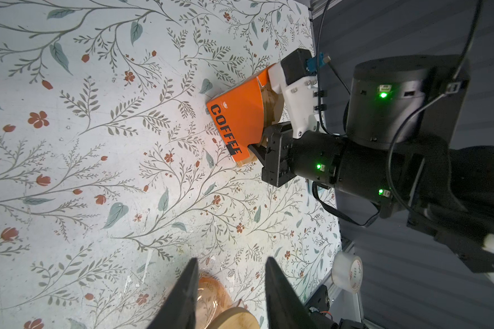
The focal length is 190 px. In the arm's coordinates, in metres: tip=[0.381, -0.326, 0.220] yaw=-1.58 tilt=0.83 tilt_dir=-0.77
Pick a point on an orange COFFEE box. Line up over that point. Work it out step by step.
Orange COFFEE box: pixel (238, 117)
Where the gripper would land: (138, 214)
Gap right in the image ≈ 0.121 m
Gap up in the image ≈ 0.130 m
Image right, in the arm's axes = (cos(yaw), sin(yaw)) = (cos(-1.58), sin(-1.58)) = (-0.009, -1.000)
Image up, in the arm's axes = (-sin(yaw), cos(yaw)) = (1.000, -0.009)
Move = gap right × image right + gap up × image up = 0.121 × (-0.009, -1.000) + 0.130 × (1.000, -0.009) = (0.129, -0.122) m
New position = tip + move = (0.381, -0.326) + (0.129, -0.122) = (0.510, -0.448) m
Length of the move = √(0.129² + (-0.122)²) = 0.178 m
Lined up before the move (within 0.02 m)? 0.178 ≥ 0.02, so no
